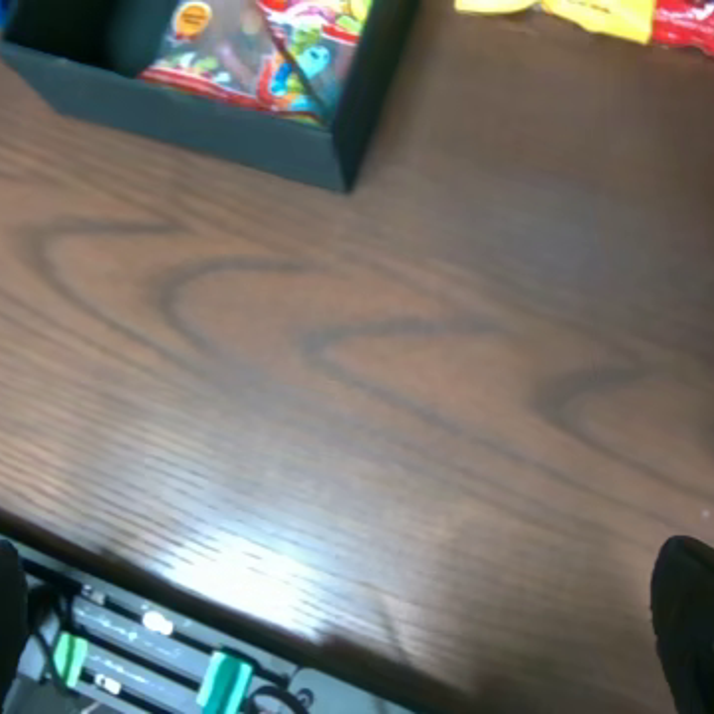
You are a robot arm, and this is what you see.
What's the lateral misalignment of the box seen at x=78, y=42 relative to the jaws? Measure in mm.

I'd say 161 millimeters left.

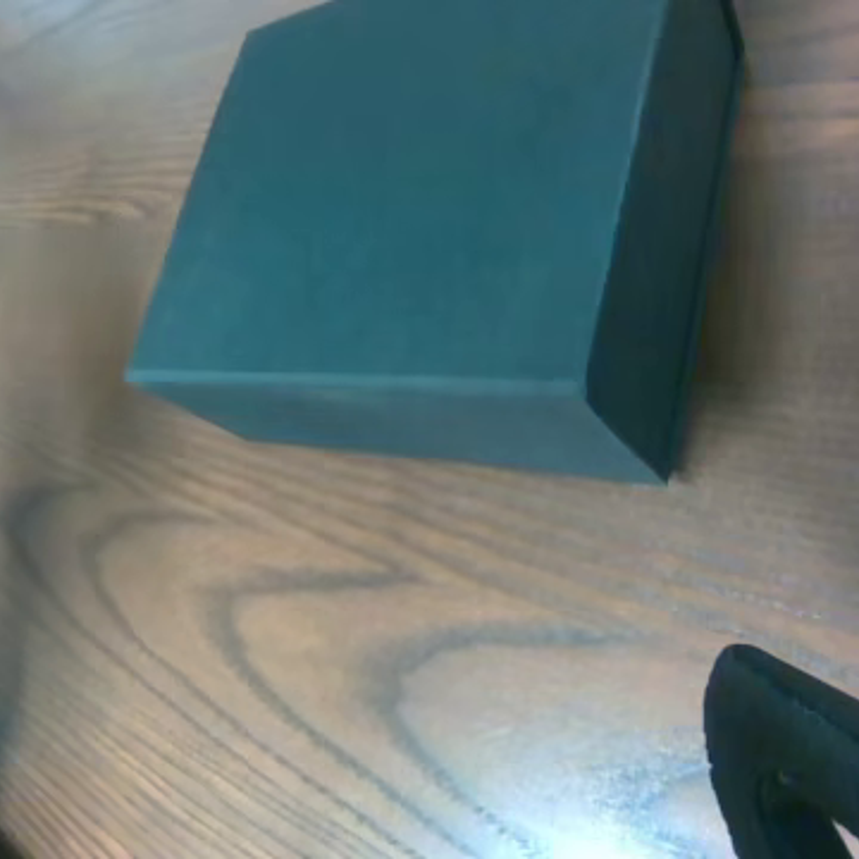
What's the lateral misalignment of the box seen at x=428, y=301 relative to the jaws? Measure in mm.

I'd say 33 millimeters right.

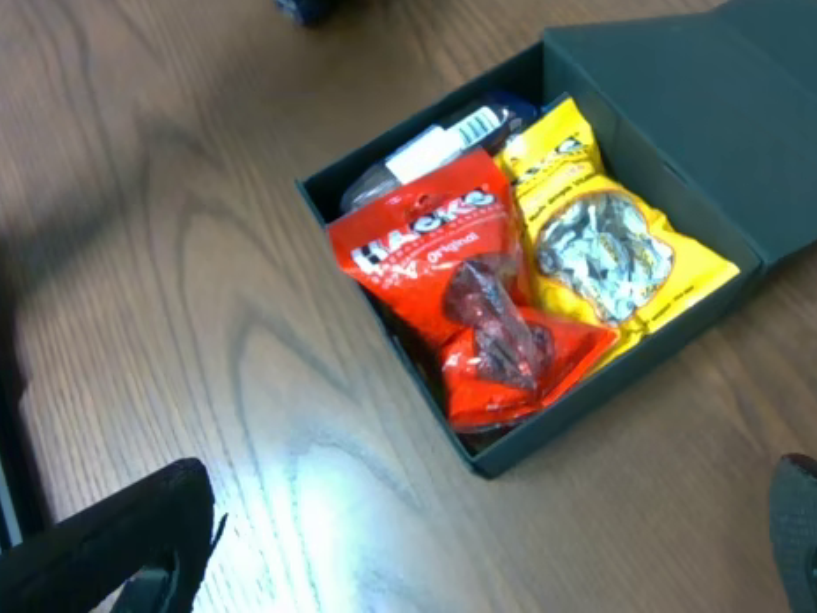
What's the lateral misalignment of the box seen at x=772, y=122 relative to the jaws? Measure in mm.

I'd say 188 millimeters right.

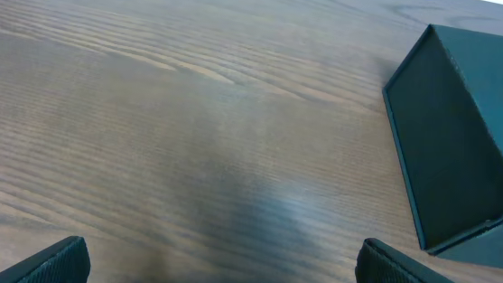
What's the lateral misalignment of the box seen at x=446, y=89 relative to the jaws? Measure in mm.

I'd say 175 millimeters right.

